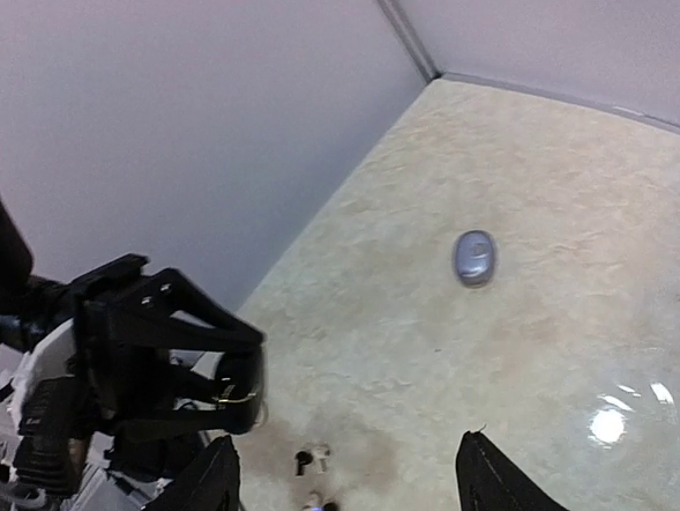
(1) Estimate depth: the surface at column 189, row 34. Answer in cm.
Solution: Approximately 46.1 centimetres.
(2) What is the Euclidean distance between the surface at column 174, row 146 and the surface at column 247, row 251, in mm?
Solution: Just about 219 millimetres.
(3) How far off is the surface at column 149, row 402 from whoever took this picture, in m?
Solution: That's 0.201 metres.
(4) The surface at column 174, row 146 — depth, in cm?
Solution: 52.0 centimetres, roughly.
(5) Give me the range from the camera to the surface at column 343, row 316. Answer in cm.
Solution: It's roughly 50.8 centimetres from the lens.
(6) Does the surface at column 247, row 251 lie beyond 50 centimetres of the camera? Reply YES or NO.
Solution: YES
